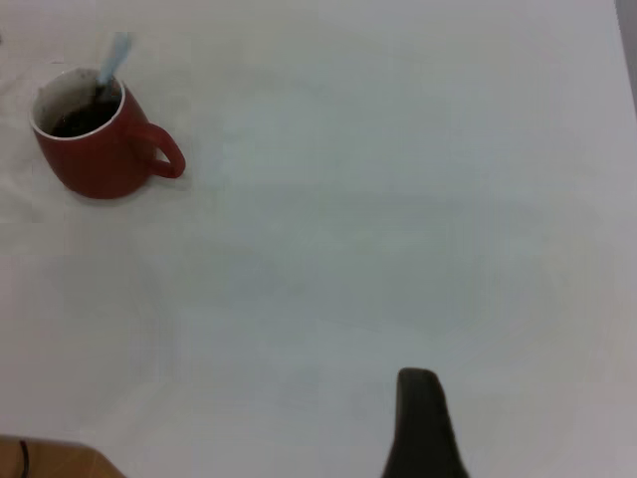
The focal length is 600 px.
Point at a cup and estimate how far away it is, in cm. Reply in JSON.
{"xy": [105, 163], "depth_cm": 53.8}
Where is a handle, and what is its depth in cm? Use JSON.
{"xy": [149, 133], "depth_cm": 53.0}
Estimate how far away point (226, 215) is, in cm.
57.0
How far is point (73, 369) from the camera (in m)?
0.502
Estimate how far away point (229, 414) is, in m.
0.483
